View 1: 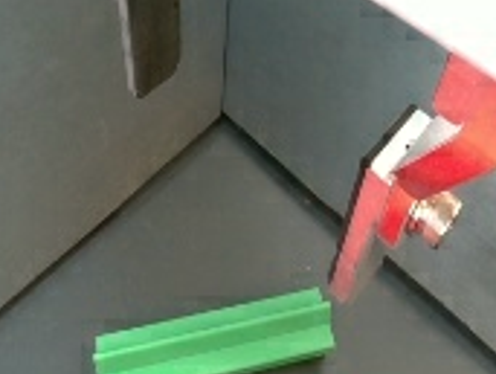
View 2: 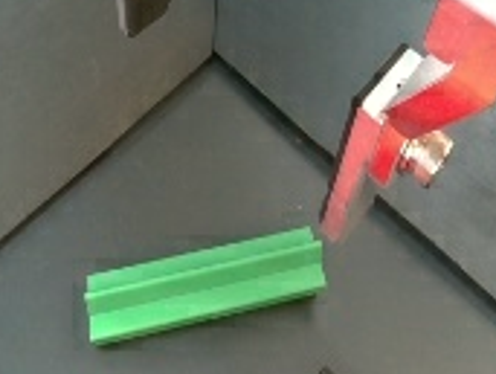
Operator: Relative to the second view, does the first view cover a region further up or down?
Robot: up
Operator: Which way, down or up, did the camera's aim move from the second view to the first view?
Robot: up
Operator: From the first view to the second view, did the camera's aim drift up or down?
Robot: down
